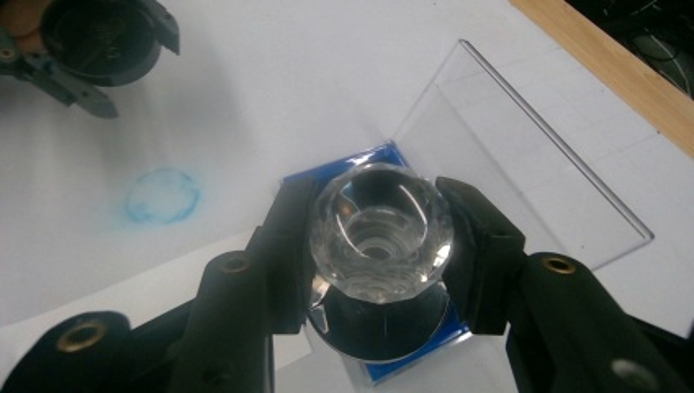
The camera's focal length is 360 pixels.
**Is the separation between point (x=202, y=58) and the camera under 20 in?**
yes

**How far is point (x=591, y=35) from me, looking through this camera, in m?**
Measured from the camera, point (x=591, y=35) is 0.401 m away.

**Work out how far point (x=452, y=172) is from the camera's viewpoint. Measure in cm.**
The estimated depth of point (x=452, y=172) from the camera is 26.7 cm.

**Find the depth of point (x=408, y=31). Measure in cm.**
The camera sees point (x=408, y=31) at a depth of 35.3 cm.

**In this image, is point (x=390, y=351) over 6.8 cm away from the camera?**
yes

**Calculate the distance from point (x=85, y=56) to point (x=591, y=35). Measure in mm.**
The 3D distance between point (x=85, y=56) and point (x=591, y=35) comes to 481 mm.

